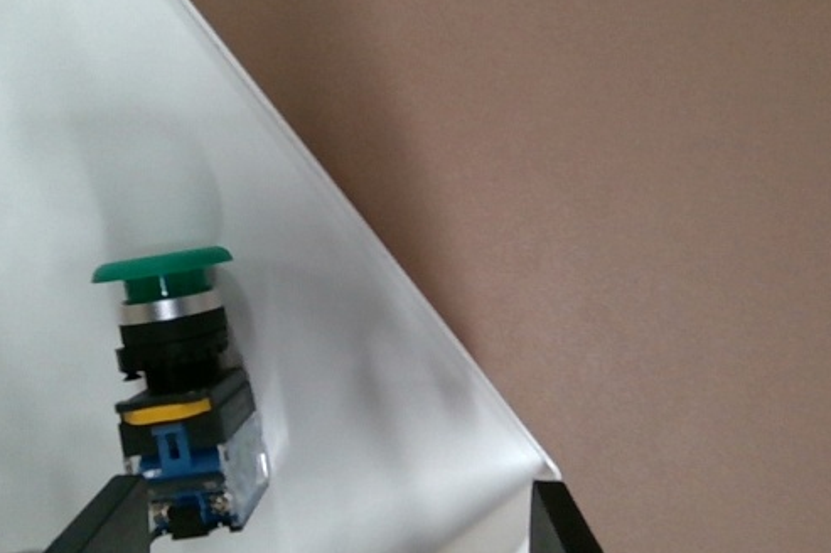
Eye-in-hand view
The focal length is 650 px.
Are the gripper fingertips closer than 2 centimetres to the green-capped button at (174, 376)?
A: No B: Yes
Answer: A: No
